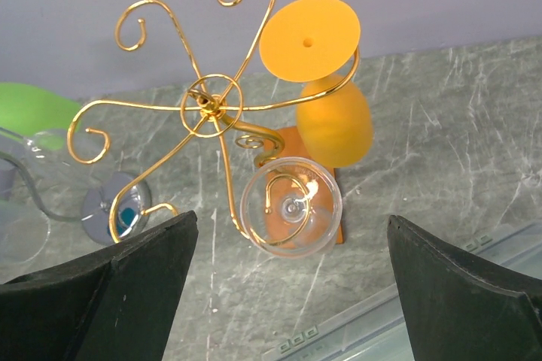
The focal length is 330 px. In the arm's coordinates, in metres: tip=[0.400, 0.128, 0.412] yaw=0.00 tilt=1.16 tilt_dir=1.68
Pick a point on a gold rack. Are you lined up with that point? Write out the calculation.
Gold rack: pixel (213, 108)
Where the gripper would land if lowered vertically: (322, 236)
Gap right in the image ≈ -0.089 m
Gap up in the image ≈ 0.106 m
Image right, in the arm's axes = (cos(yaw), sin(yaw)) = (cos(0.00), sin(0.00)) = (1.000, 0.000)
Image up, in the arm's axes = (-sin(yaw), cos(yaw)) = (0.000, 1.000)
Move = gap right · image right + gap up · image up = -0.089 · (1.000, 0.000) + 0.106 · (0.000, 1.000) = (-0.089, 0.106) m
New position = tip + move = (0.400, 0.128) + (-0.089, 0.106) = (0.311, 0.234) m
Distance to move = √((-0.089)² + 0.106²) = 0.138 m
Lined up (within 0.02 m)? 0.138 ≥ 0.02, so no
